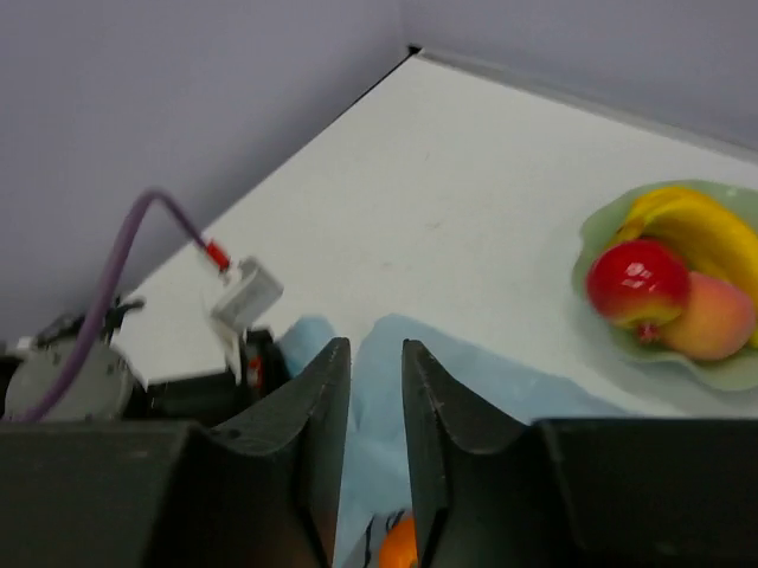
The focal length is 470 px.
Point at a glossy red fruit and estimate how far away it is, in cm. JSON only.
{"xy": [637, 281], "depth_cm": 35.7}
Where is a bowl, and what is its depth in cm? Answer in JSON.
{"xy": [736, 373], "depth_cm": 37.8}
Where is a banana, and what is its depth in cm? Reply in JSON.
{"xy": [685, 219], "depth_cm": 42.8}
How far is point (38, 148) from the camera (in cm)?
53.5
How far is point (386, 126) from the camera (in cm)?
71.7
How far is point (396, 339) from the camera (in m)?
0.51
